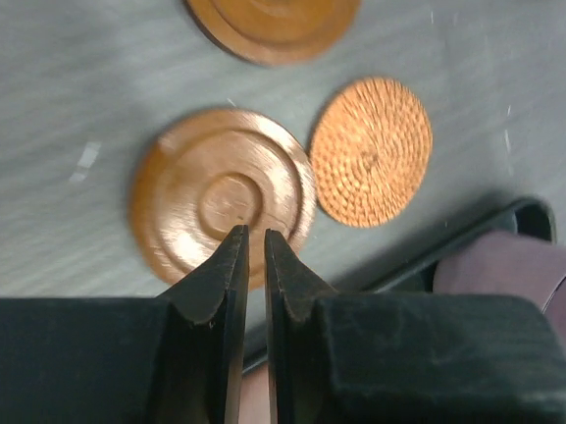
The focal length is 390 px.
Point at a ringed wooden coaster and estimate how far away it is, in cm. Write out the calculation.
Location: (372, 139)
Edge pixels: (349, 225), (389, 79)
Size in the image = √((389 - 349)² + (225 - 79)²) = 151 px
Real size ≈ 9.9 cm
Distance from the camera = focal length · real size / size in the image = 390 · 9.9 / 151 = 25.6 cm
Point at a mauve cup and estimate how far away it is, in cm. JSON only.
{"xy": [531, 269], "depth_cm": 24.2}
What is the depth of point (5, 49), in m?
0.171
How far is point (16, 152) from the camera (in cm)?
18.1
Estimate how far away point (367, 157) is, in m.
0.252
